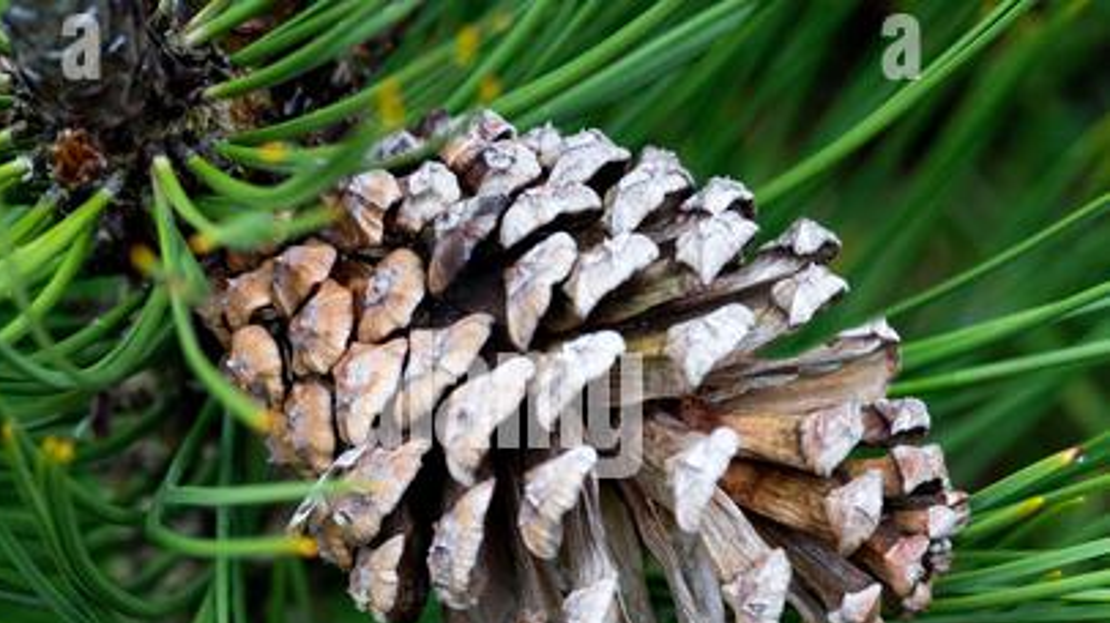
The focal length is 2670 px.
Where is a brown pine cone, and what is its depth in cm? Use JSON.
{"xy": [589, 413], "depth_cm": 24.0}
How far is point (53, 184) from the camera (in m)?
0.249
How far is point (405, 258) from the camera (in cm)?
24.3
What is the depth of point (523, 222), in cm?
23.9
